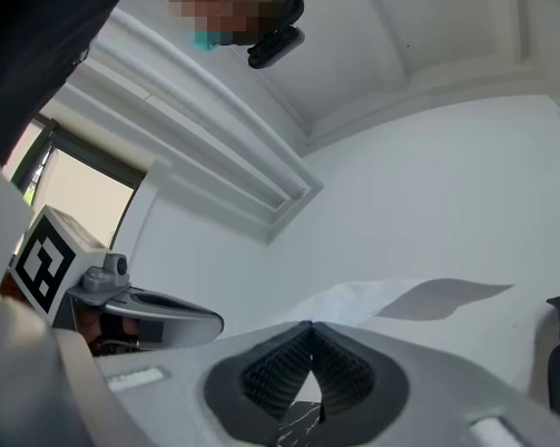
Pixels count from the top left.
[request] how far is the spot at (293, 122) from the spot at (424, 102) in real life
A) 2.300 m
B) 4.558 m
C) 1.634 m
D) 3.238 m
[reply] C)
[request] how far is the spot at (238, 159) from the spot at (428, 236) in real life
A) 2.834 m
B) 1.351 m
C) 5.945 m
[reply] B)
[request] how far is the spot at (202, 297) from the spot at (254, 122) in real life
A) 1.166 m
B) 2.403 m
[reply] A)
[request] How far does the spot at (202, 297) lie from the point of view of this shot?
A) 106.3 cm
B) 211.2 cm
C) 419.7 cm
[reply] A)
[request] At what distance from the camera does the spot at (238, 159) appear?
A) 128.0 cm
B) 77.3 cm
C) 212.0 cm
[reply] A)
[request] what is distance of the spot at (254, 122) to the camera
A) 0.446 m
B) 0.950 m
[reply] B)
